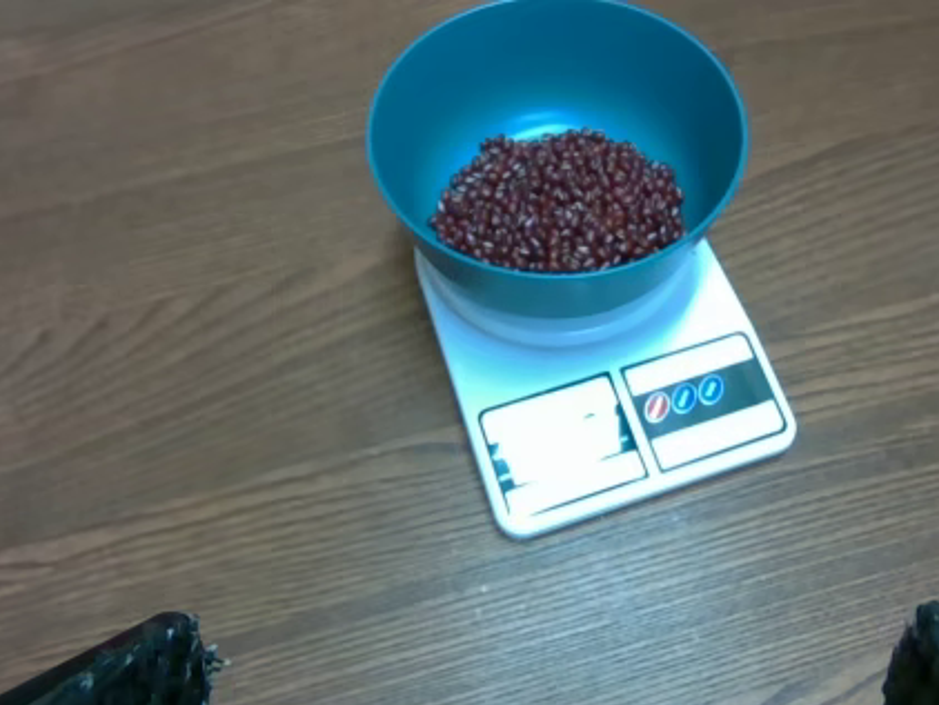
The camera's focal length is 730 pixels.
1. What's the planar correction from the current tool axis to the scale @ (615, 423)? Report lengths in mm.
Right 27 mm; down 90 mm.
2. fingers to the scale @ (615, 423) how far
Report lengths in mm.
256 mm.
